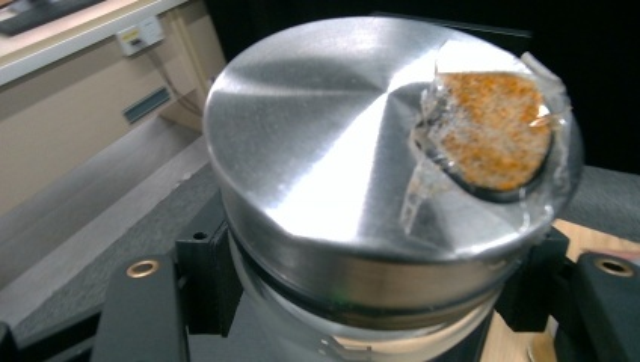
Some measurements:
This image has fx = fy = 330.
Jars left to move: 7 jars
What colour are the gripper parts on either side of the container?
Black
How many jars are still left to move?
There are 7 jars left to move.
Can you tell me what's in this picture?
A container with a shiny metal lid sits between black gripper parts, with an orange-brown patch under clear tape on top of the lid and an office-like room behind it.
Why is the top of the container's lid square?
The lid isn't square; it's round.
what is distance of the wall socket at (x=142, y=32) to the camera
Estimated at 134 centimeters.
